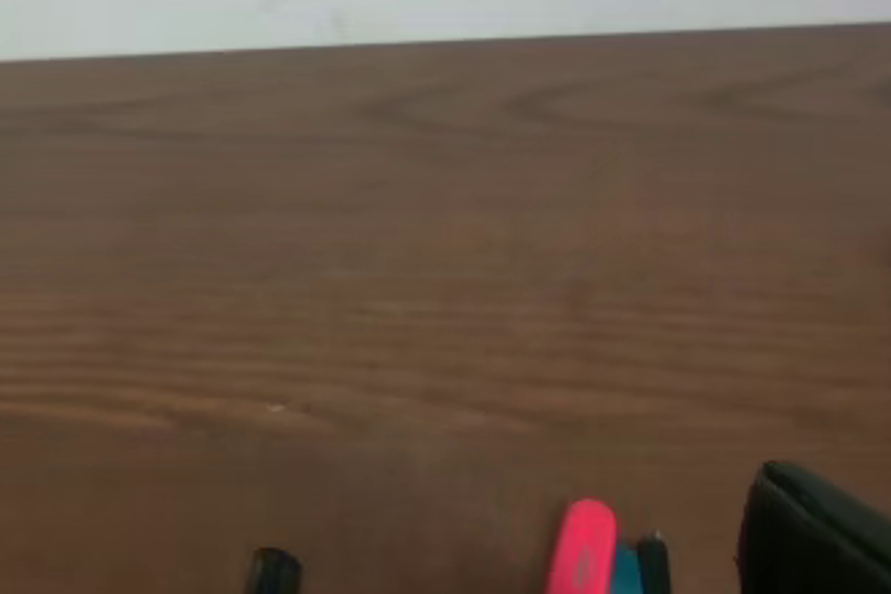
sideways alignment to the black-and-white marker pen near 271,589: left by 0.5 inches
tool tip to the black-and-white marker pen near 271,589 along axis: 4.2 inches
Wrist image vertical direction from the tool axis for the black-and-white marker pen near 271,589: down
